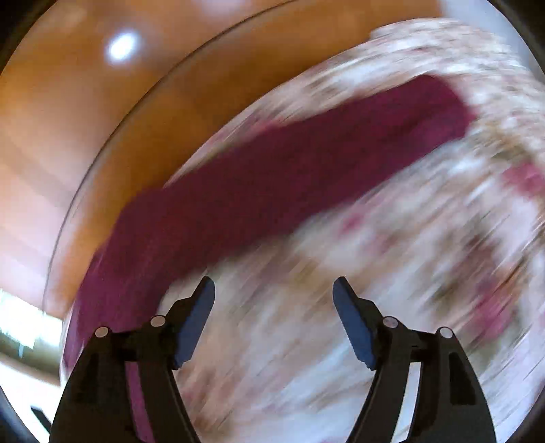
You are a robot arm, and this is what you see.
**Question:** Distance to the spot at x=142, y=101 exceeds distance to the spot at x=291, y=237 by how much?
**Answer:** 8.5 cm

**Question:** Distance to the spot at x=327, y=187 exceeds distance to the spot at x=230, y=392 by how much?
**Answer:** 6.0 cm

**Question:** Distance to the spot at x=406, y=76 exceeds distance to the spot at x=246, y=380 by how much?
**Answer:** 6.7 cm

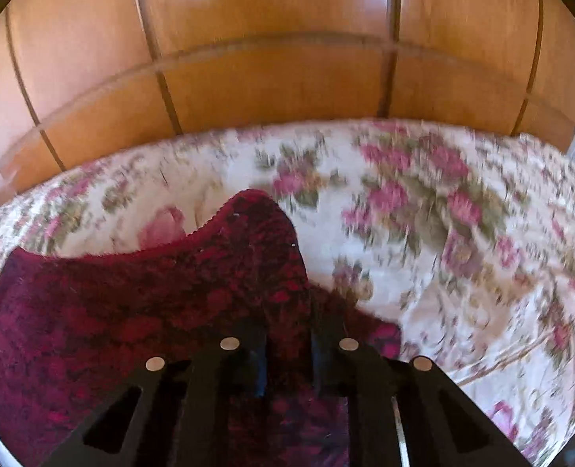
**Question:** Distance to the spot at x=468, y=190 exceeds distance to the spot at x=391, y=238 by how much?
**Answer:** 4.3 cm

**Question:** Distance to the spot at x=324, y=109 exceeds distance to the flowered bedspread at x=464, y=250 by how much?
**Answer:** 19.5 cm

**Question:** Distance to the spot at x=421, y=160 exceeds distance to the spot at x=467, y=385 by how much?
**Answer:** 17.2 cm

